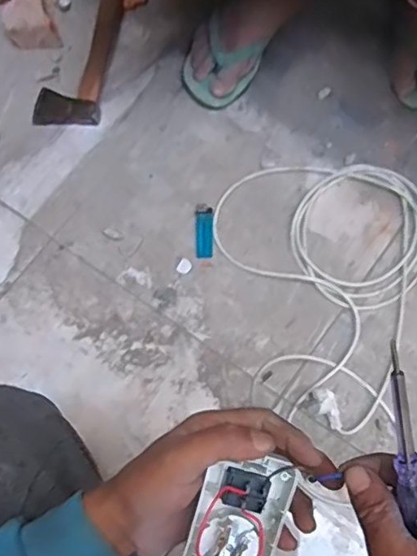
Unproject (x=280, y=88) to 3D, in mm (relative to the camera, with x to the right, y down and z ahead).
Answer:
(113, -279, 971)

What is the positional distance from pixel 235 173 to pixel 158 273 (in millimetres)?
191

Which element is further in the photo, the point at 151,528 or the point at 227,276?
the point at 227,276

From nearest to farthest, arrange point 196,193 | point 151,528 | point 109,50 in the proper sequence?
point 151,528 < point 196,193 < point 109,50

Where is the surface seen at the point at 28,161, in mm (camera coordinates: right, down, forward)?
(-259, -160, 926)

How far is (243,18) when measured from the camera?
964mm

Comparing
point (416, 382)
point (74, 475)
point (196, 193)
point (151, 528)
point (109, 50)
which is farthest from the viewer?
point (109, 50)

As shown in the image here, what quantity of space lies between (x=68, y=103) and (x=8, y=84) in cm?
10.1

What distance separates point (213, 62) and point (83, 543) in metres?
0.770

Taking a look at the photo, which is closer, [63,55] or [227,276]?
[227,276]

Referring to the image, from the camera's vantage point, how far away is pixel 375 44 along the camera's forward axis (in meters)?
0.958

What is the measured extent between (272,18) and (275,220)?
31.1 cm

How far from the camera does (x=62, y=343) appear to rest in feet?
2.680

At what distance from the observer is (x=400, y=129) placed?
3.074 feet

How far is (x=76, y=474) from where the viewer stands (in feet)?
1.393

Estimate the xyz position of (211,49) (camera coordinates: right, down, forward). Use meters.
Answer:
(0.008, -0.327, 0.960)

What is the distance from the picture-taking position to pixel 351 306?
82.4cm

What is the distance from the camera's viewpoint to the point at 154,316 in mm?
831

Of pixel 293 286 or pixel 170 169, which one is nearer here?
pixel 293 286

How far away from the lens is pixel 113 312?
0.834 meters

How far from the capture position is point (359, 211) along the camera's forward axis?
0.887 meters

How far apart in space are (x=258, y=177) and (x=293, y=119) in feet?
0.373

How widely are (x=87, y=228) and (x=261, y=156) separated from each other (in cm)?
27.7
